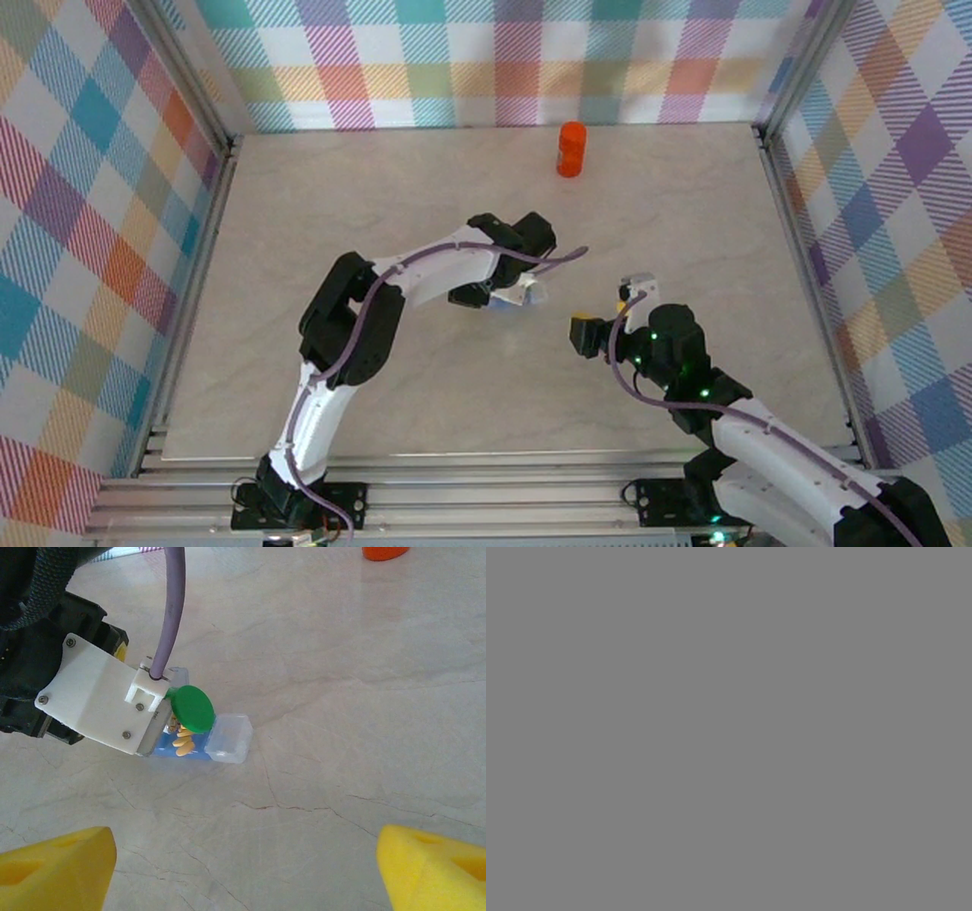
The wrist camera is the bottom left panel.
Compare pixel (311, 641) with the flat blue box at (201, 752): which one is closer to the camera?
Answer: The flat blue box at (201, 752), it seems.
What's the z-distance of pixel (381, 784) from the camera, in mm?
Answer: Roughly 199 mm.
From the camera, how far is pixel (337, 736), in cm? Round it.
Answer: Estimated at 23 cm.
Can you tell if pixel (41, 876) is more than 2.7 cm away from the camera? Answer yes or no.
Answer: yes
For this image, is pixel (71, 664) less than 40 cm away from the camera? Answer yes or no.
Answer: yes
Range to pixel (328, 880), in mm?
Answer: It's roughly 176 mm from the lens.
